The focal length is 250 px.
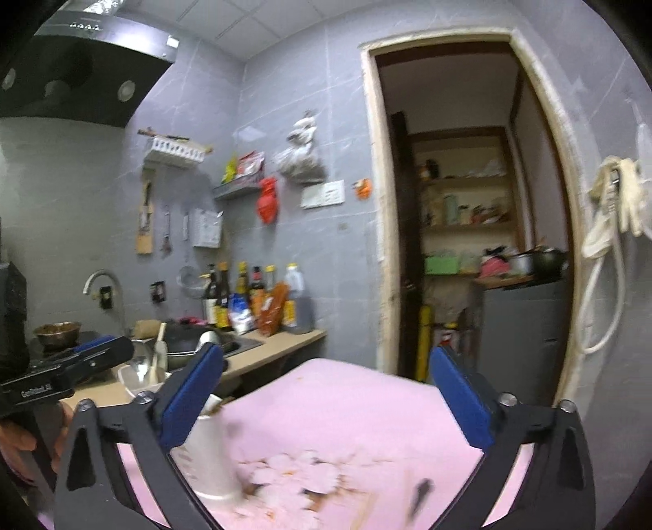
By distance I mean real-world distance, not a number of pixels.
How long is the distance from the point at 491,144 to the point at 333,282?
1926 mm

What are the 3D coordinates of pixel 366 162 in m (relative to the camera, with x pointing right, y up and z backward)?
(0.152, 0.390, -0.825)

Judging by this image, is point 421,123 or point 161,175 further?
point 421,123

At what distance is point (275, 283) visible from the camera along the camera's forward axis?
1.037 meters

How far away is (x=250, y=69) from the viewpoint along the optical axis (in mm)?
1127

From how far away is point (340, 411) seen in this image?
375 millimetres

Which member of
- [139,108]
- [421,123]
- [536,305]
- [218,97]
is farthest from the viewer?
[421,123]

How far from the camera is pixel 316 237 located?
0.935 meters

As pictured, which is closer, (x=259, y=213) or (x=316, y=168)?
(x=316, y=168)

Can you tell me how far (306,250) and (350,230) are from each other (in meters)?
0.193

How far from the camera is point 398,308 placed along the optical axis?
861 mm

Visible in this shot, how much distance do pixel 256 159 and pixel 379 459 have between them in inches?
45.02

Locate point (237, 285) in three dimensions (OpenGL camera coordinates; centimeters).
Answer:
(-36.2, -5.4, -101.6)

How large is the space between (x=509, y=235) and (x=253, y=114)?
1.999m

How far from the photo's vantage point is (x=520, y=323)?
849 millimetres

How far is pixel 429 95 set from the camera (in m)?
1.593

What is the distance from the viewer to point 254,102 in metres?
1.094
